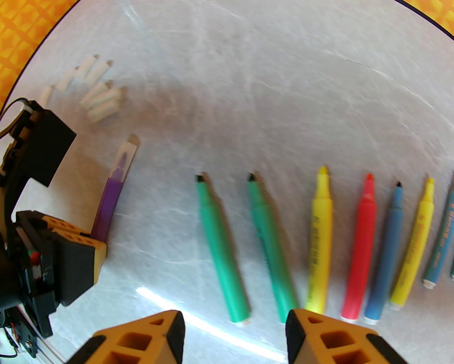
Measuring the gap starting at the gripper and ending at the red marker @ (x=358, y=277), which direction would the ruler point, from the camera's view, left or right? Right.
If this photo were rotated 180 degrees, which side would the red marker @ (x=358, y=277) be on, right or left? Left.
